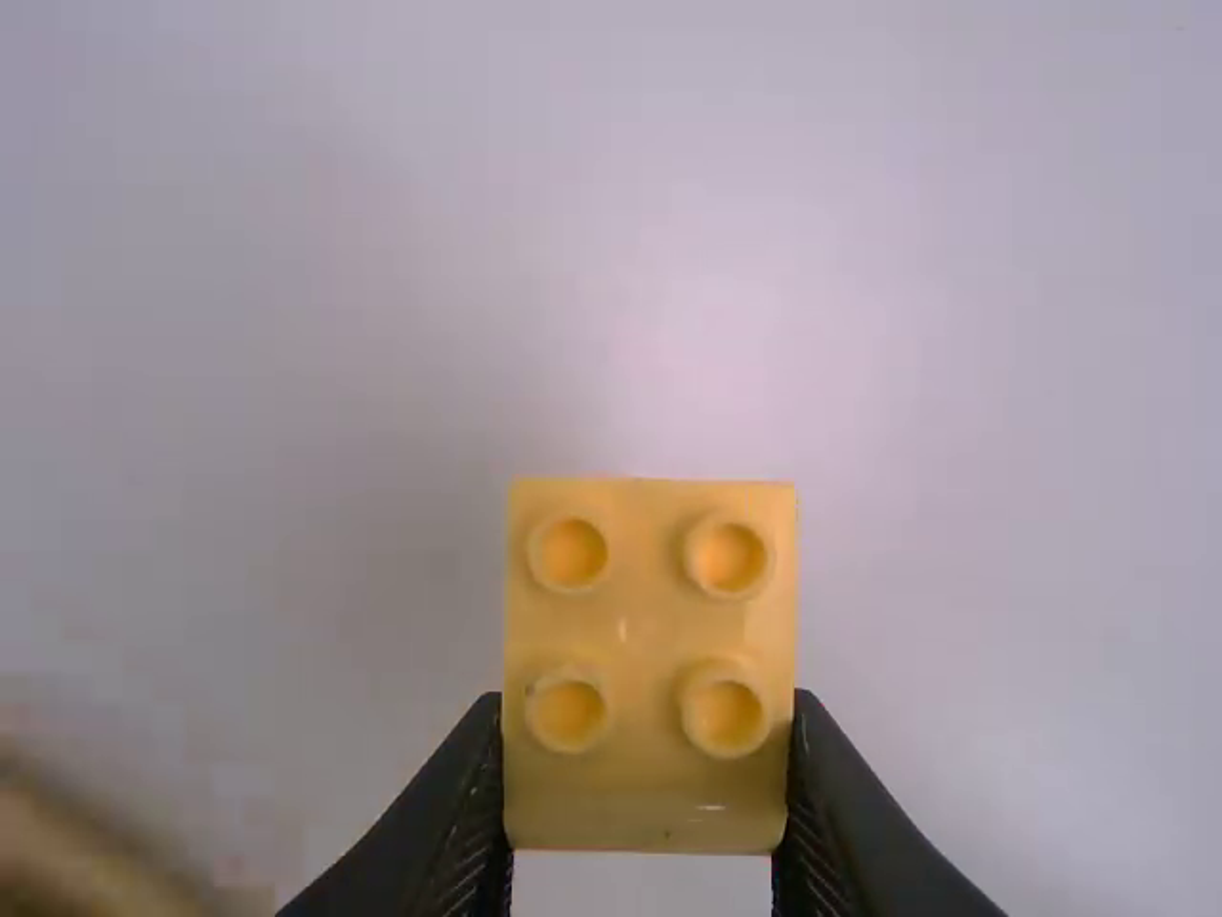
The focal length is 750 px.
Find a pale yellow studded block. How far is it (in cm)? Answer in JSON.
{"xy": [652, 591], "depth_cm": 8.1}
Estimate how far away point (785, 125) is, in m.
0.173
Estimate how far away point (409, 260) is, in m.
0.163
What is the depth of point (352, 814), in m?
0.174
